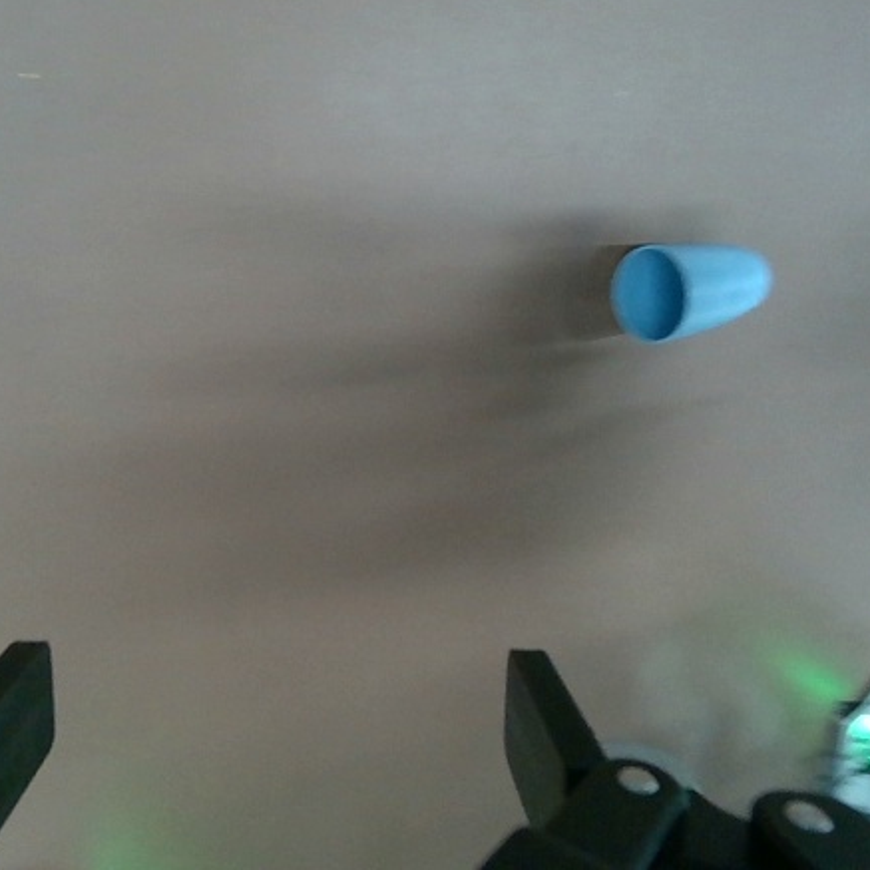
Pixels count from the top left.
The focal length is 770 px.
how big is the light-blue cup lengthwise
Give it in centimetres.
Approximately 12.8 cm.
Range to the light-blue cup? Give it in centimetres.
Depth: 62.4 cm.
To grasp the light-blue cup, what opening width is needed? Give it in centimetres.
About 6.8 cm.
